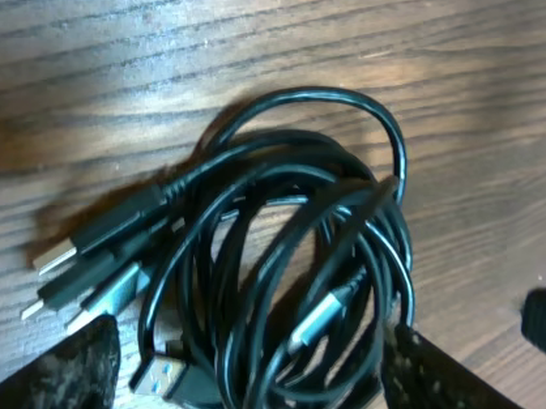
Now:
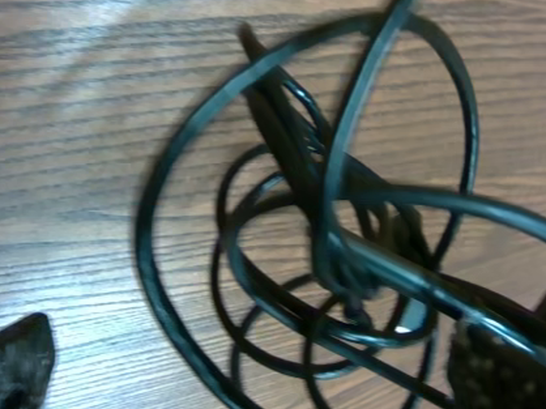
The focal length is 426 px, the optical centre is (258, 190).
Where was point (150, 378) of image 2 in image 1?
hidden
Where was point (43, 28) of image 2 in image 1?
out of view
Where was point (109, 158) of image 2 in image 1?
[69, 17]
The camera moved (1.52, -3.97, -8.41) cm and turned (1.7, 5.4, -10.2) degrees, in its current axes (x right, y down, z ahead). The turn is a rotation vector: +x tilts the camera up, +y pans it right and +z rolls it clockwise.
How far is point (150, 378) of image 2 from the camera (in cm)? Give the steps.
In image 1: hidden, so can't triangulate
Estimated depth: about 24.7 cm
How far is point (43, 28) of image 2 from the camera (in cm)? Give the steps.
In image 1: out of view, so can't triangulate
Estimated depth: about 17.1 cm
